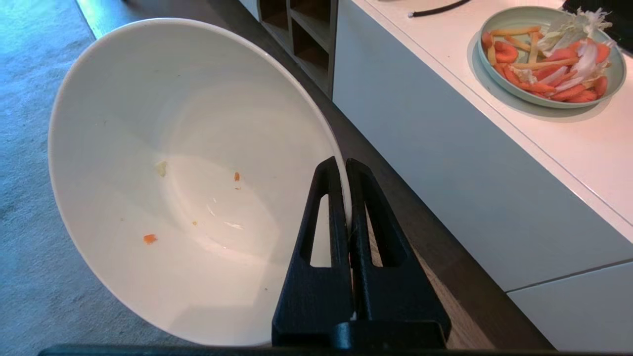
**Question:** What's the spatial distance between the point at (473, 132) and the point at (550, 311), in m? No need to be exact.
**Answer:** Roughly 0.33 metres.

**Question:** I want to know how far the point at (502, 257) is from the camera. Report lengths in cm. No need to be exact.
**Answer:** Roughly 56 centimetres.

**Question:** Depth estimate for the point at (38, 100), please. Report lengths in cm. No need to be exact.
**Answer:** Roughly 96 centimetres.

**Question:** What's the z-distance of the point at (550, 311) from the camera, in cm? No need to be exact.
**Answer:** Roughly 52 centimetres.

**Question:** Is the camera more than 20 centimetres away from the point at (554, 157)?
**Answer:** Yes.

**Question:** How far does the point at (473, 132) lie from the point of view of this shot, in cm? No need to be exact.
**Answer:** Roughly 47 centimetres.

